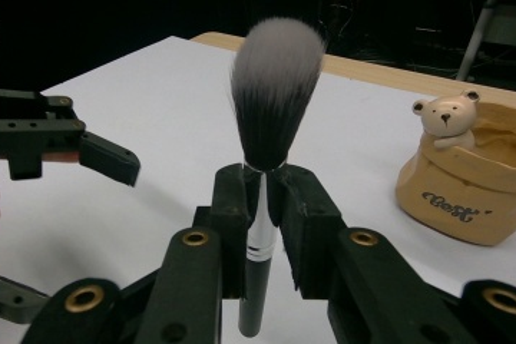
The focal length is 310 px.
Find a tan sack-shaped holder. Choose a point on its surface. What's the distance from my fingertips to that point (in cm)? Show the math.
Where the fingertips would meet: pixel (260, 189), depth ≈ 11.2 cm
Tan sack-shaped holder: pixel (467, 189), depth ≈ 19.6 cm
Forward = object depth − fingertip depth = 19.6 − 11.2 = 8.4 cm
Right of the fingertips ≈ 13.8 cm
Down from the fingertips ≈ 0.5 cm
Distance = √(forward² + right² + down²) = √(8.4² + 13.8² + 0.5²) = 16.2 cm
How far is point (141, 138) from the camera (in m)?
0.38
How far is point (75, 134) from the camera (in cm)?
19.1
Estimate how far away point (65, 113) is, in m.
0.21
